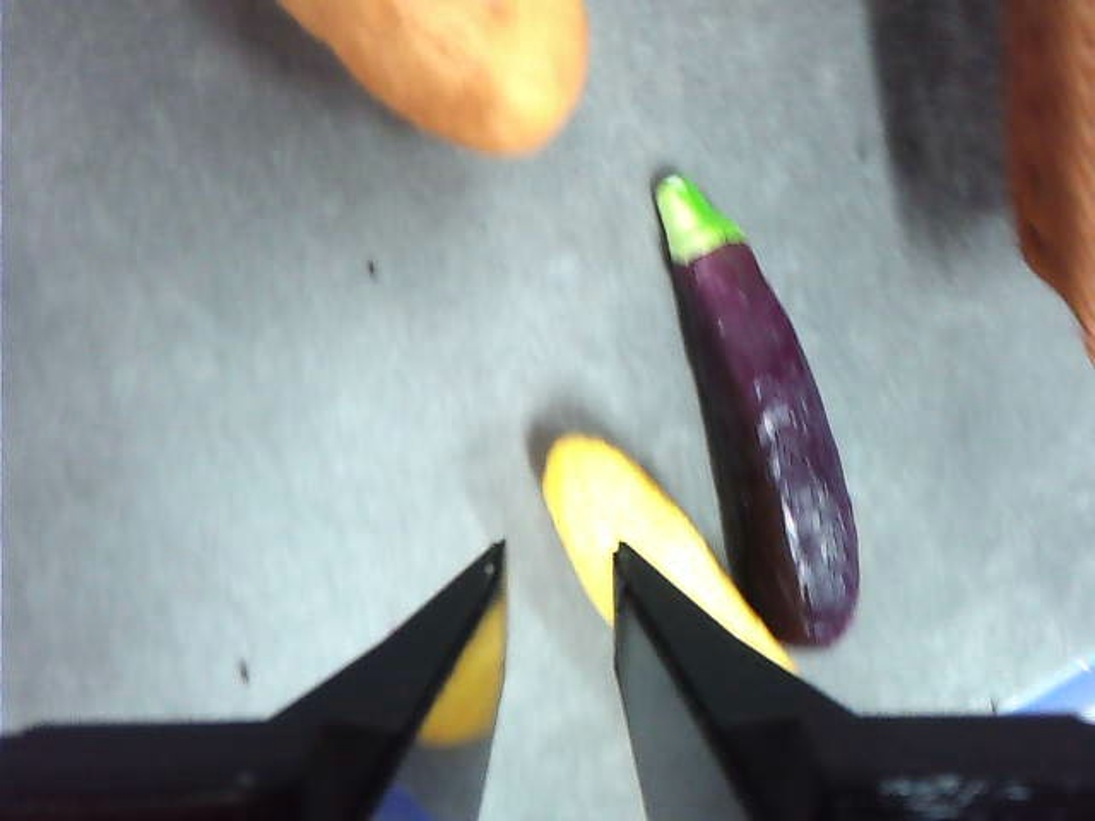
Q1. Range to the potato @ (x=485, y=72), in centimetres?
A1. Close to 19.0 centimetres.

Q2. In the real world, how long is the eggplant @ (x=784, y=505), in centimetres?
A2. 14.7 centimetres.

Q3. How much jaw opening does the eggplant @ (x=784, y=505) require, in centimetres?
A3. Probably around 4.0 centimetres.

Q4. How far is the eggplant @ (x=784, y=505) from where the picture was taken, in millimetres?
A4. The depth is 253 millimetres.

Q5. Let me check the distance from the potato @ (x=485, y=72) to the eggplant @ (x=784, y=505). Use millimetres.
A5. Estimated: 158 millimetres.

